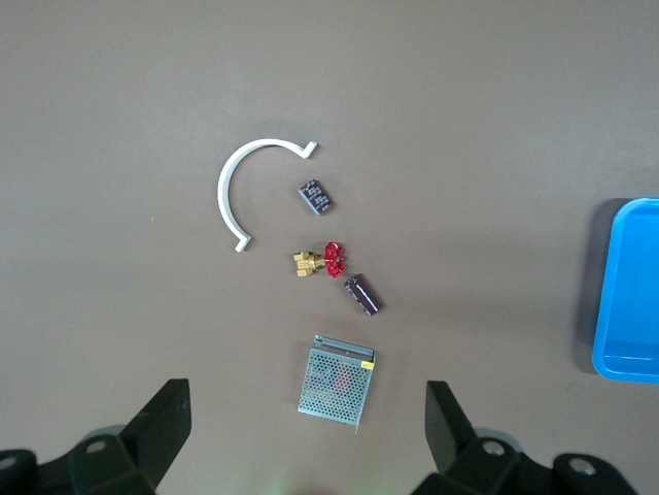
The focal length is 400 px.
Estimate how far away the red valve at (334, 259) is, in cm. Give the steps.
True size ≈ 5.0 cm
Opposite edges: (334, 242), (334, 276)
Size in pixels = 276 - 242 = 34 px
Distance from the camera = focal length · true size / size in pixels = 400 · 5.0 / 34 = 58.8 cm
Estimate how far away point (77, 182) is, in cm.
63.9
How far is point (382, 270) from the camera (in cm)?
61.4
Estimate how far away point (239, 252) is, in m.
0.63
